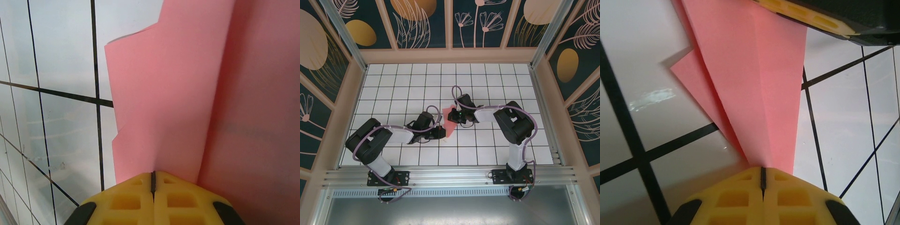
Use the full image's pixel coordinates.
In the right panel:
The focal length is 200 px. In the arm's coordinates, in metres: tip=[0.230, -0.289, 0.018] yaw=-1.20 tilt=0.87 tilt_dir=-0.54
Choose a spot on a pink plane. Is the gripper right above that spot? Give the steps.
Pink plane: pixel (761, 83)
Going straight down, the gripper lands at: (750, 172)
Error right in the image ≈ 0.005 m
Error up in the image ≈ 0.045 m
Image right, in the arm's axes = (cos(yaw), sin(yaw)) = (cos(-1.20), sin(-1.20)) = (0.362, -0.932)
Image up, in the arm's axes = (-sin(yaw), cos(yaw)) = (0.932, 0.362)
Move = error right × image right + error up × image up = 0.005 × (0.362, -0.932) + 0.045 × (0.932, 0.362) = (0.044, 0.012) m
Target = tip + move = (0.230, -0.289) + (0.044, 0.012) = (0.274, -0.277) m
Distance to move = √(0.044² + 0.012²) = 0.046 m
Lined up (within 0.02 m)? 0.046 ≥ 0.02, so no
